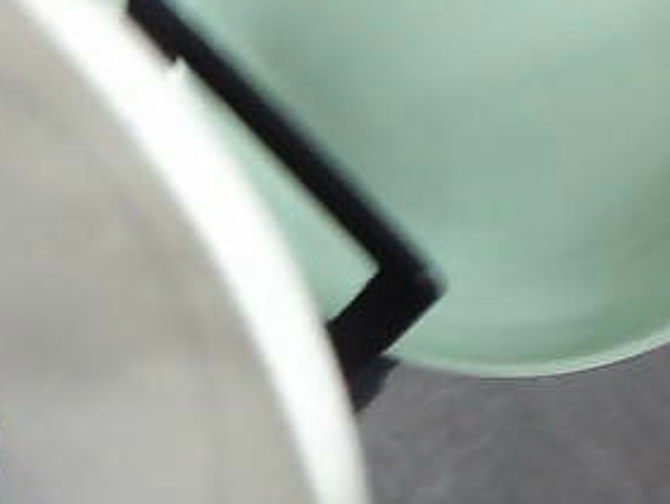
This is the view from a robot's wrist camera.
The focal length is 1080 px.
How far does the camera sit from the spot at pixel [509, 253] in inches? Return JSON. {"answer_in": 11.7}
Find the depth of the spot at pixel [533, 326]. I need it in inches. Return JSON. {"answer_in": 11.4}
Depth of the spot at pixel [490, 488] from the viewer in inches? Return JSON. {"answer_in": 12.9}
